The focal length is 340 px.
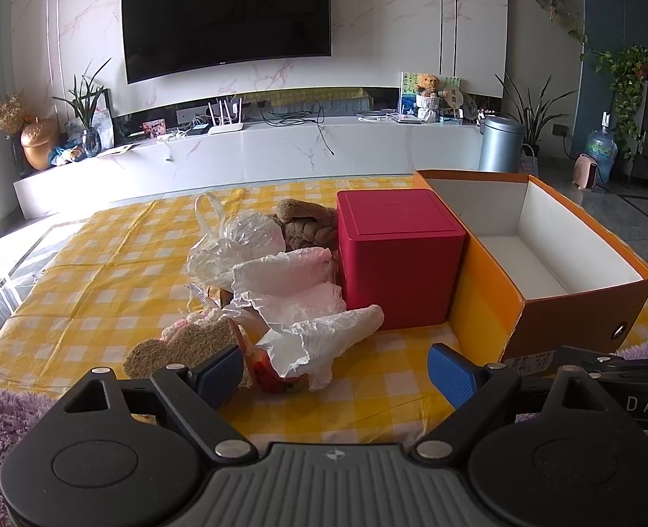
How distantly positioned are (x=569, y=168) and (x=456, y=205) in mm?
2360

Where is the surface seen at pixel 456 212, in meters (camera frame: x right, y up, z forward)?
(0.207, 0.079, 0.507)

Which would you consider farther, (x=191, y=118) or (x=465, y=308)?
(x=191, y=118)

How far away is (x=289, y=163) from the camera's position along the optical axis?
1.81 metres

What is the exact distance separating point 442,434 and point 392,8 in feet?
7.03

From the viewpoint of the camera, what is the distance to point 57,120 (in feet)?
5.33

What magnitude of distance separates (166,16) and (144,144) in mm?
757

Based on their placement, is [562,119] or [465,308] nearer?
[465,308]

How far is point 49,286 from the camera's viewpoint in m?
0.47

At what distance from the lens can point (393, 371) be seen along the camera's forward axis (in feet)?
1.10

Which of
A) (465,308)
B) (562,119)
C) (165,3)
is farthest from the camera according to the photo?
(562,119)

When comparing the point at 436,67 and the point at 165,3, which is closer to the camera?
the point at 165,3

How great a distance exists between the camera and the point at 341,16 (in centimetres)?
157.0

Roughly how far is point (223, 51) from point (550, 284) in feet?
6.08

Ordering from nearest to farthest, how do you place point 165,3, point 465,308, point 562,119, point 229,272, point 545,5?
point 465,308 → point 229,272 → point 165,3 → point 545,5 → point 562,119

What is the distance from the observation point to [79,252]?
55.7cm

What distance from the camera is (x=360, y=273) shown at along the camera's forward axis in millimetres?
332

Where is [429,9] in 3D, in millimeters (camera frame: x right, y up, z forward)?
(604, 1495, 1556)

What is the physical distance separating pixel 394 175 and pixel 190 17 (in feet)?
4.87

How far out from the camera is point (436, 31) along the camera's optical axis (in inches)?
64.42

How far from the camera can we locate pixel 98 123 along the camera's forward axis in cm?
167.8

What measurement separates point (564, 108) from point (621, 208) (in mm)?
862

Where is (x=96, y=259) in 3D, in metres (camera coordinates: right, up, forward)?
(-0.414, 0.008, 0.529)
